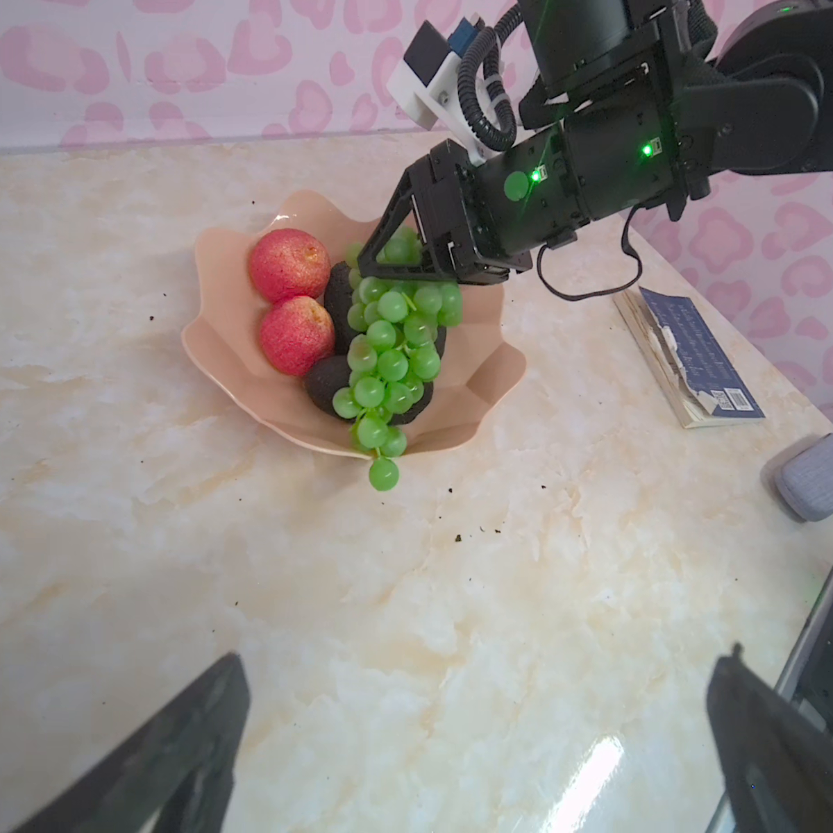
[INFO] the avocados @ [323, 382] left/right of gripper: Left.
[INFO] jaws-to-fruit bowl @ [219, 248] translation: Left: 18 centimeters, then up: 4 centimeters, then forward: 30 centimeters.
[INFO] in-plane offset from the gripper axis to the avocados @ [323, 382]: Left: 10 centimeters, then down: 4 centimeters.
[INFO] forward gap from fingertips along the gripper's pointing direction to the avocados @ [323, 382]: 24 centimeters.
